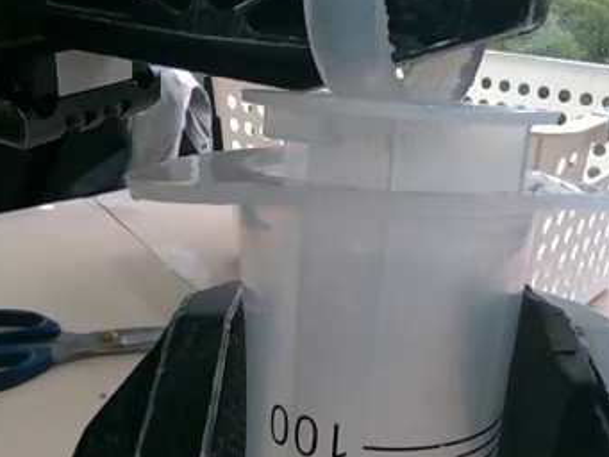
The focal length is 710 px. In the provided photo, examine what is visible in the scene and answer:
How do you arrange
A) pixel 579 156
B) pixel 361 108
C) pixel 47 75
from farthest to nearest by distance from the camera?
pixel 579 156, pixel 47 75, pixel 361 108

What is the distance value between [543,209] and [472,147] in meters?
0.01

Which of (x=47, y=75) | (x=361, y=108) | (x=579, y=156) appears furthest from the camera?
(x=579, y=156)

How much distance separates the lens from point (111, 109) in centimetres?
13.0

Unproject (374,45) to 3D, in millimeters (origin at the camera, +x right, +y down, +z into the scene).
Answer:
(7, -19, 74)

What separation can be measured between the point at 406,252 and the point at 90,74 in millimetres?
71

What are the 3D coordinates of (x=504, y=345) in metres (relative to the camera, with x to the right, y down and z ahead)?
(0.023, 0.013, 0.080)

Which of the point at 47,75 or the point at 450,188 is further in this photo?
the point at 47,75

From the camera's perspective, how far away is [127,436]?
0.207 feet

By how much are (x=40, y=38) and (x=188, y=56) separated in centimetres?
2.7

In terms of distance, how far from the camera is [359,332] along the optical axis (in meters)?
0.08

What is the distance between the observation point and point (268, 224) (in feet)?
0.26

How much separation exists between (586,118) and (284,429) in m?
0.29

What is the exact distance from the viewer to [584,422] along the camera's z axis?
0.07 meters

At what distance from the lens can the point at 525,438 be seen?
0.256 feet

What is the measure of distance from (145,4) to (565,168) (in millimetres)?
258

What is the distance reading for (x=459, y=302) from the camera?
0.07 m

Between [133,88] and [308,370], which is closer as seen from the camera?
[308,370]

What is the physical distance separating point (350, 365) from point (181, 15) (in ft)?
0.16

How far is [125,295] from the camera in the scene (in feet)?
1.42

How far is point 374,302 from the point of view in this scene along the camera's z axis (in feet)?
0.25

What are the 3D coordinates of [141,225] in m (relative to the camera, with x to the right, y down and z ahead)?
(-0.124, -0.001, 0.542)

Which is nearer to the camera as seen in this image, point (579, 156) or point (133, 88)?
point (133, 88)
